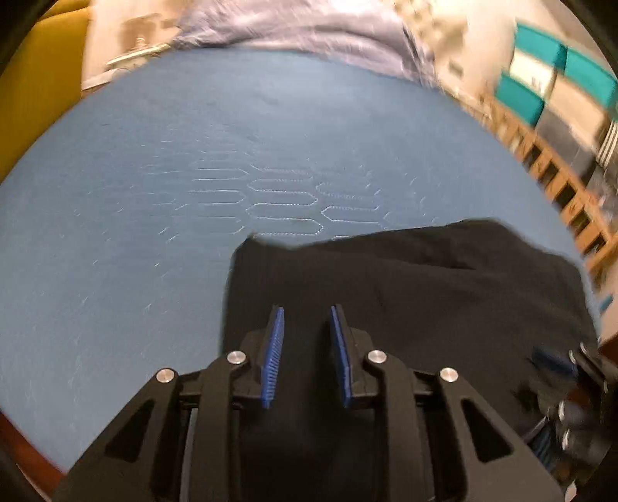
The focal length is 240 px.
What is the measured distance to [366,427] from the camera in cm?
10.2

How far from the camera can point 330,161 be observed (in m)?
0.256

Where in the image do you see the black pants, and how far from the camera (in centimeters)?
(425, 293), 15.9 centimeters

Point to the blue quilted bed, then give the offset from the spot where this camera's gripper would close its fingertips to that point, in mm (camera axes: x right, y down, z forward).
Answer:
(192, 173), offset (-116, -116, 80)

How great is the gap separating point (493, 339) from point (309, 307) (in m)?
0.153

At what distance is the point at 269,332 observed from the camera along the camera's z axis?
0.102m

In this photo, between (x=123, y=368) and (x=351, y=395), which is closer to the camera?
(x=351, y=395)

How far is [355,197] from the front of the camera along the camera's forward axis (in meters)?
0.229

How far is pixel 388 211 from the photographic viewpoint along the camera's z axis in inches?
8.90

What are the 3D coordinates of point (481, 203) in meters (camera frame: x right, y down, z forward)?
(0.263, -0.079, 0.289)

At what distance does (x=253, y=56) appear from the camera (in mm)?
596

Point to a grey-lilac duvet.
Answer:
[301,26]

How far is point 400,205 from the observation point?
0.774ft

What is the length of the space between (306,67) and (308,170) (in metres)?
0.565

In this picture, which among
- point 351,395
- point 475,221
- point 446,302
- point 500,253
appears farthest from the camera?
point 475,221

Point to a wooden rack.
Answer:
(561, 180)

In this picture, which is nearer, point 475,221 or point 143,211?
point 143,211

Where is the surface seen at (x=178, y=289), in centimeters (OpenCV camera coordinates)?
(-8.8, 2.3, 14.4)

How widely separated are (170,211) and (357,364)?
187 mm

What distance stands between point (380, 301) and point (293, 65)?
71.9 cm

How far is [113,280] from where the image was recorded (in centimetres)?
13.5
